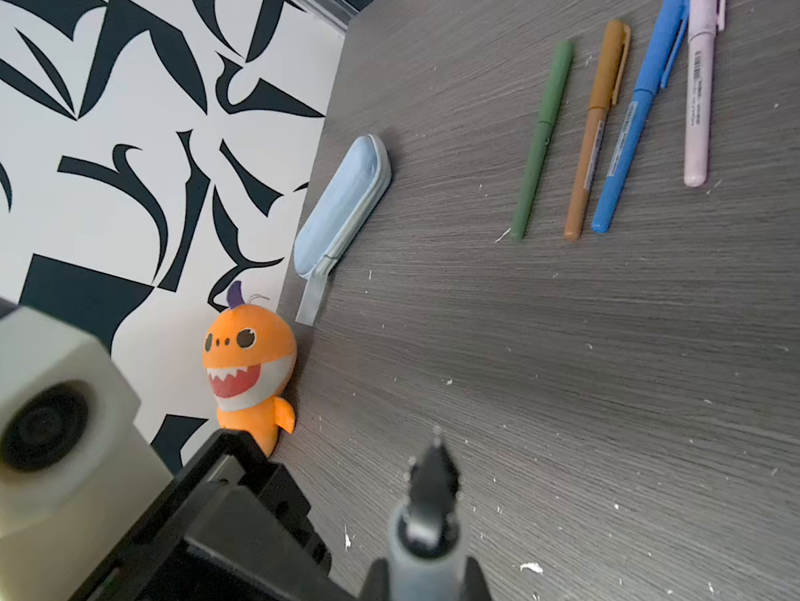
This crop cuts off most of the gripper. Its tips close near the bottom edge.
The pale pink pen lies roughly 30.1cm from the fingertips.
